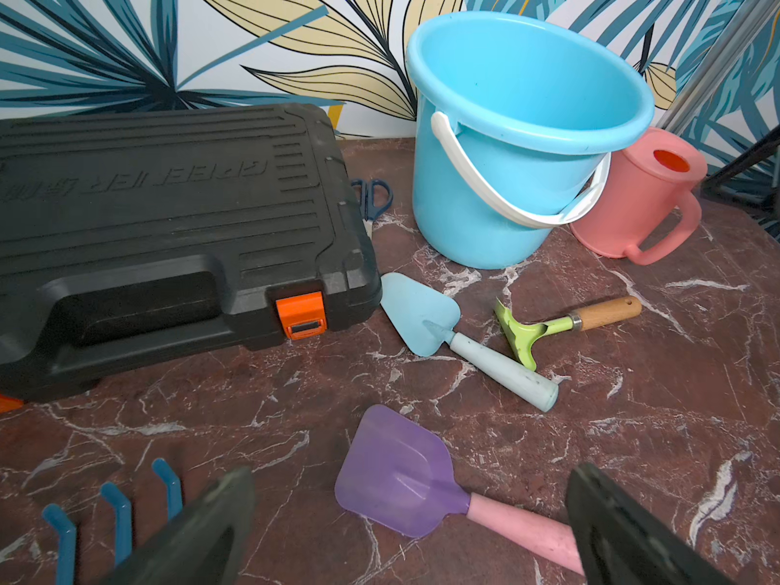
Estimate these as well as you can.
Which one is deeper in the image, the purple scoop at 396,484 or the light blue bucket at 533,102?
the light blue bucket
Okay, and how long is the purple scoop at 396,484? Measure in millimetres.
Looks like 100 mm.
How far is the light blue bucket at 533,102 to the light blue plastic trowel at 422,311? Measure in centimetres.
Just about 26.6 cm.
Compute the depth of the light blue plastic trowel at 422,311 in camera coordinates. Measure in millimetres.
Estimated at 349 mm.
